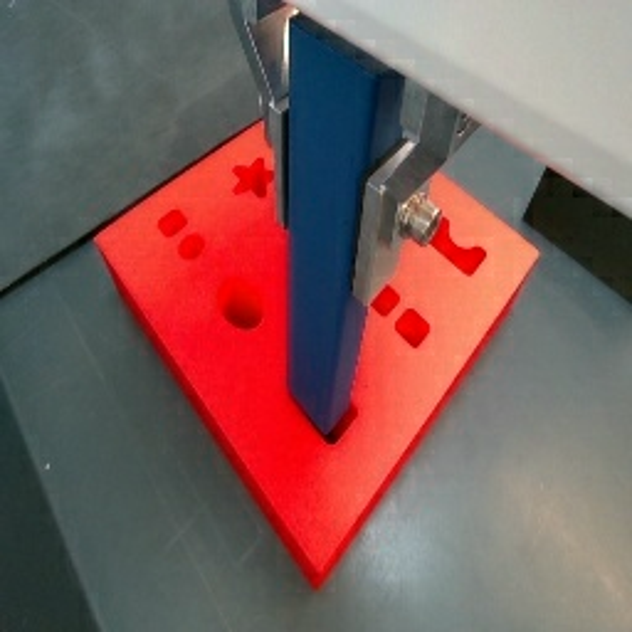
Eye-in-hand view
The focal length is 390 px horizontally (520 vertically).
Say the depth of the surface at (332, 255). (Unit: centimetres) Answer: roughly 13.8 cm
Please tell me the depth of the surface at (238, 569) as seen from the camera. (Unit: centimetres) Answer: roughly 22.5 cm
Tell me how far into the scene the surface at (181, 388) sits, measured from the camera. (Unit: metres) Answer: roughly 0.276 m
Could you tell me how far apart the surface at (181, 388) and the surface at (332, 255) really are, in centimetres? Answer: roughly 17.9 cm
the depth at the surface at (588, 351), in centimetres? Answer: roughly 29.9 cm
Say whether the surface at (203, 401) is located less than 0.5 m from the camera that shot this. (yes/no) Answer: yes
